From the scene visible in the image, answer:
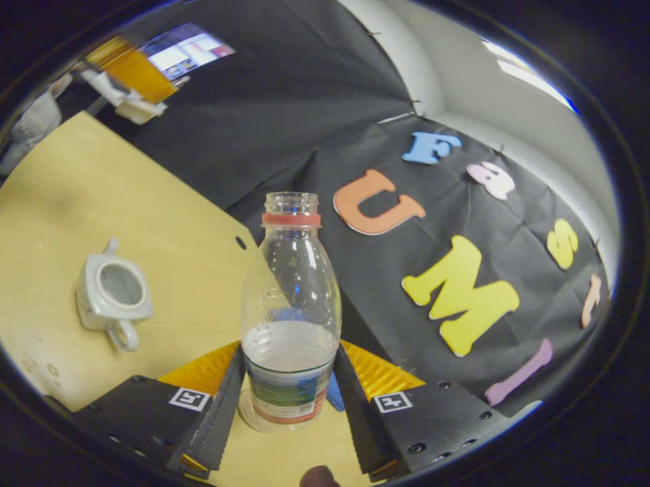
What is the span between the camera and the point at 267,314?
100mm

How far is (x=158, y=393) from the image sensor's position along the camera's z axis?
1.86 inches

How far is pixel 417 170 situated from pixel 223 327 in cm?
85.7

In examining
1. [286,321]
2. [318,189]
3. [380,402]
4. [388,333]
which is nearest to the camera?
[380,402]

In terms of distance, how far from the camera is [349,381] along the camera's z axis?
93 millimetres

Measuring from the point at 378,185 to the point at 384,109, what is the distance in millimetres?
510

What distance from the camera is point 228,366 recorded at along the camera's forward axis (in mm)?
90

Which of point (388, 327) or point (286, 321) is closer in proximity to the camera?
point (286, 321)

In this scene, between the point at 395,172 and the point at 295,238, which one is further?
the point at 395,172

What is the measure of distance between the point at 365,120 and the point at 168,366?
1104 millimetres

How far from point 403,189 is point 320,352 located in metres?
0.782

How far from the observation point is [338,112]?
0.836 m

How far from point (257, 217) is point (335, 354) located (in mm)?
749

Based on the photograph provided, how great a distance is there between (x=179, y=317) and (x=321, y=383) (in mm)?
212

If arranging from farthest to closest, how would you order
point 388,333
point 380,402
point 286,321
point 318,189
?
1. point 318,189
2. point 388,333
3. point 286,321
4. point 380,402

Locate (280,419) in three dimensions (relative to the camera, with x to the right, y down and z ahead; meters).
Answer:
(-0.024, 0.133, 0.102)

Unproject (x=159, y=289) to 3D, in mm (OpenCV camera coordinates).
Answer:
(-208, 63, 220)

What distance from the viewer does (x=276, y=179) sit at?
812 millimetres

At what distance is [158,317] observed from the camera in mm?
186

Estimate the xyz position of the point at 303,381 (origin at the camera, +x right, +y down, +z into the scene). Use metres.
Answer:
(-0.008, 0.084, 0.098)

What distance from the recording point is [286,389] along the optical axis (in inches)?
3.83

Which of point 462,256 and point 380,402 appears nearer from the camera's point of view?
point 380,402

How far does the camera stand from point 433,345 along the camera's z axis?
53.7 cm
